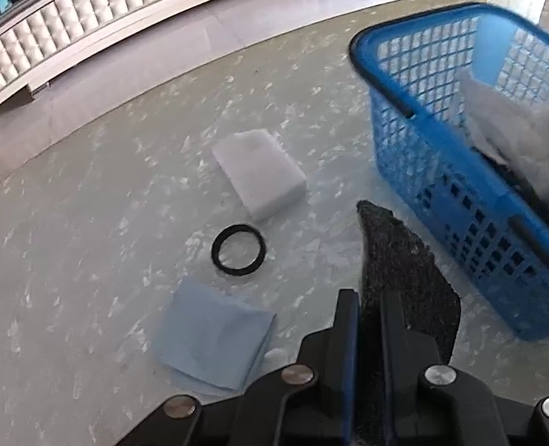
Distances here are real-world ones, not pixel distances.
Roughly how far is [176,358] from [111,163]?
238 millimetres

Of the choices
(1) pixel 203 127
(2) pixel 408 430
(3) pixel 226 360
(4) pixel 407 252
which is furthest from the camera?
(1) pixel 203 127

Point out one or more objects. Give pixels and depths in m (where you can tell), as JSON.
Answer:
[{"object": "black ring", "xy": [238, 249]}, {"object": "dark mat", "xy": [404, 262], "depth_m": 0.132}, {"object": "light blue cloth", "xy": [216, 335], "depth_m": 0.283}]

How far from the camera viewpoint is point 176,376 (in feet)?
0.900

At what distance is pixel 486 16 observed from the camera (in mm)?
263

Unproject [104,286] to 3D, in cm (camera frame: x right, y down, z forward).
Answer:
(-16.1, 5.9, 32.6)

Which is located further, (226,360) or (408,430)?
(226,360)

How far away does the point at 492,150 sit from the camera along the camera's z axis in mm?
242

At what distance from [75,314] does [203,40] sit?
49.14 inches

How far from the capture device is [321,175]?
1.143 ft

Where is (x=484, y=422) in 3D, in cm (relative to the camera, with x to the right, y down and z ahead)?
(3.6, 3.8, 5.5)

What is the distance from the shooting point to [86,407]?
0.270 m

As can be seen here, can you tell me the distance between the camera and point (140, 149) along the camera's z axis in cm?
41.0

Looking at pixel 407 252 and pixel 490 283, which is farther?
pixel 490 283

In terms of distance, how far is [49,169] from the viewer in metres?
0.426

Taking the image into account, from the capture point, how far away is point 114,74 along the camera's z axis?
127.8 cm

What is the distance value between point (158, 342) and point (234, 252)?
0.330ft

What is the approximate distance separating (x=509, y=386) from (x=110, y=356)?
0.317m
